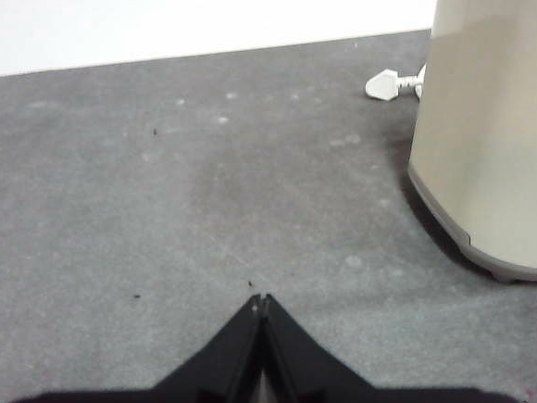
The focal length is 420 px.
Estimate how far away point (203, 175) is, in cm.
38.3
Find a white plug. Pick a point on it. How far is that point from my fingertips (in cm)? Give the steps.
Where the fingertips would meet: pixel (261, 307), depth ≈ 13.3 cm
White plug: pixel (382, 87), depth ≈ 48.5 cm
Forward = object depth − fingertip depth = 48.5 − 13.3 = 35.2 cm
Right of the fingertips ≈ 14.0 cm
Down from the fingertips ≈ -18.3 cm
Total distance = √(forward² + right² + down²) = √(35.2² + 14.0² + (-18.3)²) = 42.1 cm
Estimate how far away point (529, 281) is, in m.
0.260
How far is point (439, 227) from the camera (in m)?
0.306
